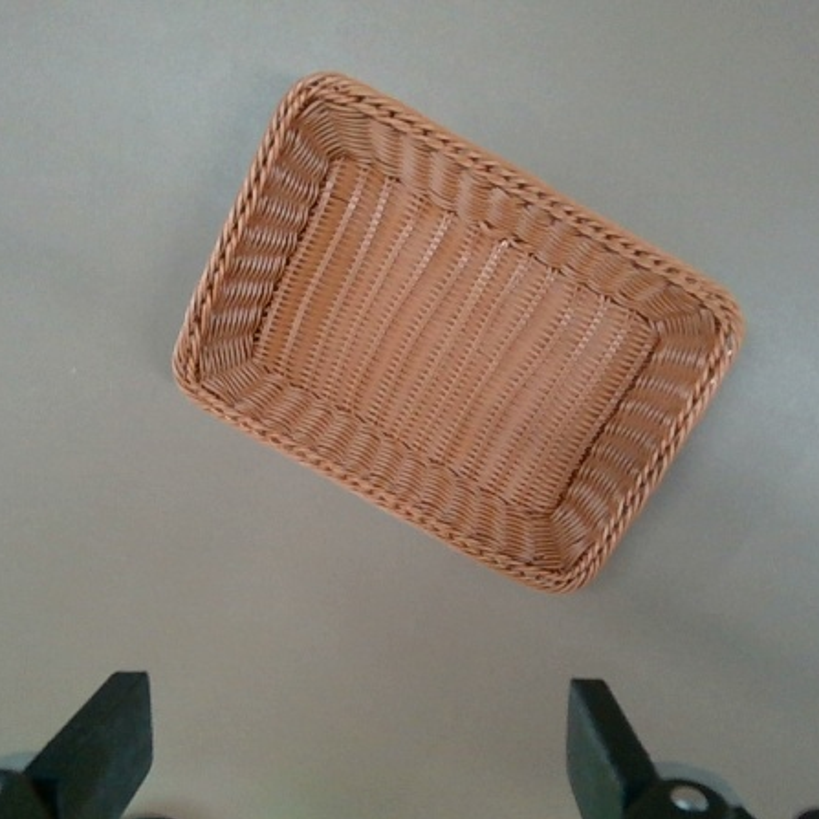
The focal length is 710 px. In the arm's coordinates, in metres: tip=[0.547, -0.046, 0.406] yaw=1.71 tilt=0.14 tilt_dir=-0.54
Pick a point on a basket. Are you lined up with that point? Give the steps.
Basket: at (413, 319)
Going straight down, the gripper lands at: (437, 425)
Offset right in the image ≈ -0.017 m
Offset up in the image ≈ 0.083 m
Image right, in the arm's axes = (cos(yaw), sin(yaw)) = (cos(1.71), sin(1.71)) = (-0.139, 0.990)
Image up, in the arm's axes = (-sin(yaw), cos(yaw)) = (-0.990, -0.139)
Move = offset right × image right + offset up × image up = -0.017 × (-0.139, 0.990) + 0.083 × (-0.990, -0.139) = (-0.080, -0.028) m
New position = tip + move = (0.547, -0.046) + (-0.080, -0.028) = (0.467, -0.074) m
Distance to move = √((-0.080)² + (-0.028)²) = 0.085 m
Lined up (within 0.02 m)? 0.085 ≥ 0.02, so no
